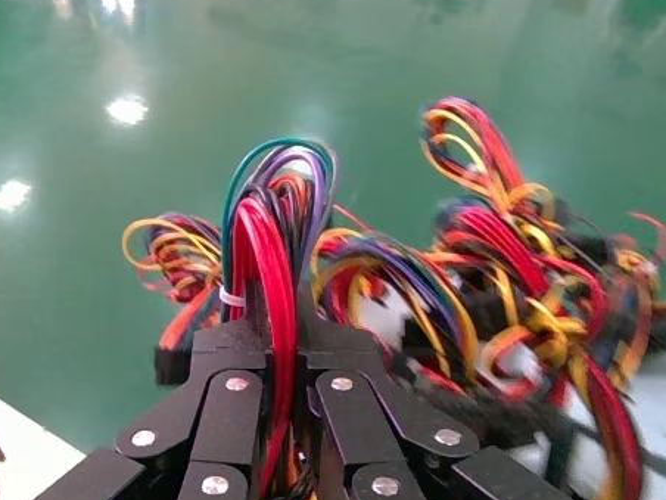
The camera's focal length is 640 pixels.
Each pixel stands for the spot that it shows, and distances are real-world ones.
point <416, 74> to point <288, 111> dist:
73 centimeters
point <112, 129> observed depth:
237 centimeters
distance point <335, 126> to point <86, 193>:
104 centimeters
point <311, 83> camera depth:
288 centimeters
